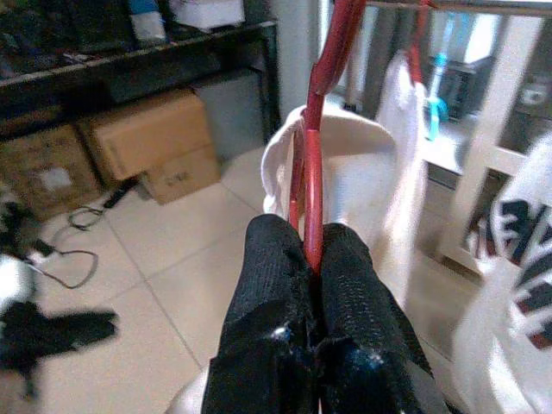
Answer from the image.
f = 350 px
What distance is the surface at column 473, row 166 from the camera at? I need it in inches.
That's 39.1 in.
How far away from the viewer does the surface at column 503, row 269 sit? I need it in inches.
The surface at column 503, row 269 sits about 20.5 in away.
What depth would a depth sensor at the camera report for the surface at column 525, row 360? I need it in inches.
Roughly 18.3 in.
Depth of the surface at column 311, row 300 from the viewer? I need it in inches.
2.8 in from the camera.
